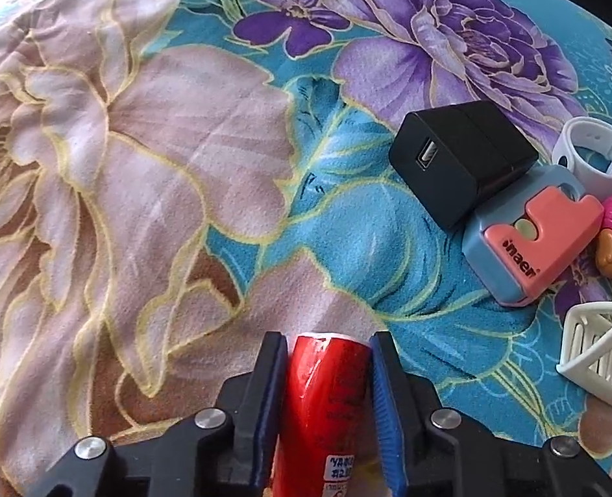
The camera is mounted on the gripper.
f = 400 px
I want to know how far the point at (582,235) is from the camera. 13.7 centimetres
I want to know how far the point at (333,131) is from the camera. 16.9 centimetres
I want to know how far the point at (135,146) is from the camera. 15.3 centimetres
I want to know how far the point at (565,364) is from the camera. 12.5 centimetres
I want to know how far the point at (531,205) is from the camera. 14.2 centimetres
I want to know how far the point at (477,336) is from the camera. 13.4 centimetres
